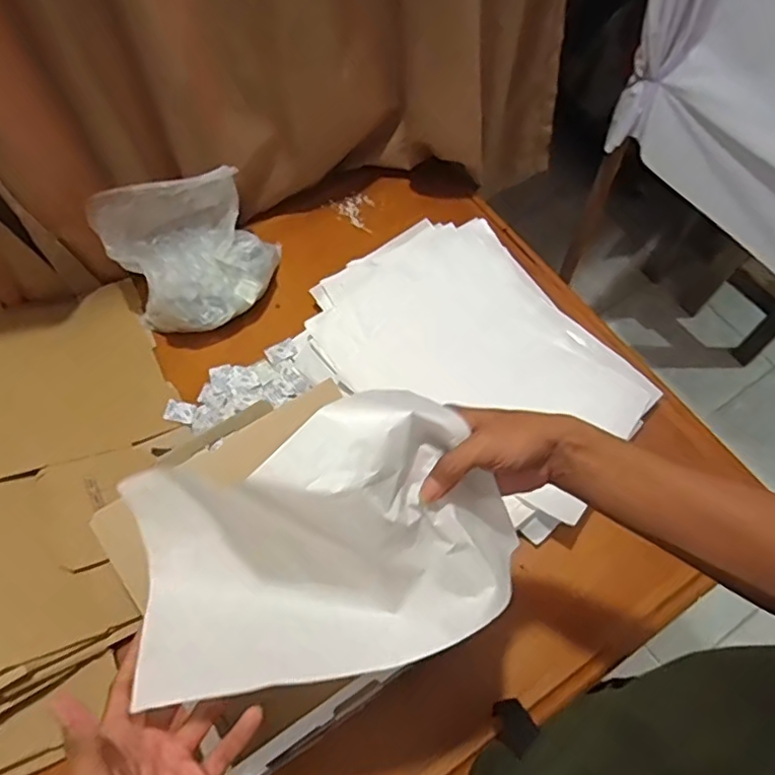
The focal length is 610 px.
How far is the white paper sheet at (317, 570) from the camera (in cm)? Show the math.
Edge pixels: (145, 608), (517, 537)
Actual size ≈ 27.6 cm
Size in pixels = √((517 - 145)² + (608 - 537)²) = 379 px
Depth = focal length × actual size / size in pixels = 610 × 27.6 / 379 = 44.4 cm
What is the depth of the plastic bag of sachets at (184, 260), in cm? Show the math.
Edge pixels: (140, 183), (220, 326)
Actual size ≈ 21.9 cm
Size in pixels = √((220 - 140)² + (326 - 183)²) = 164 px
Depth = focal length × actual size / size in pixels = 610 × 21.9 / 164 = 81.5 cm
